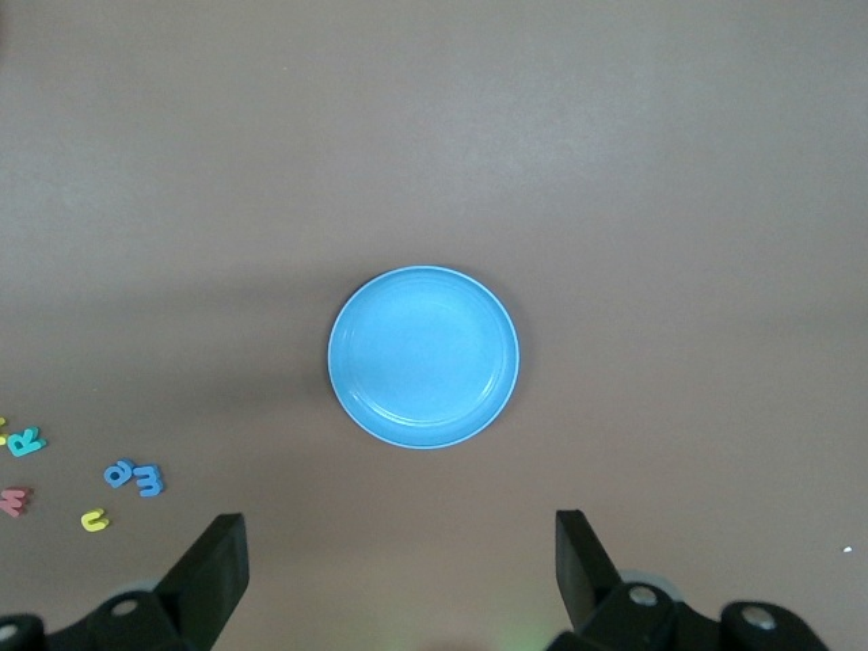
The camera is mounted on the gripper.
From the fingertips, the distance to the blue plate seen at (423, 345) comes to 40.0cm.
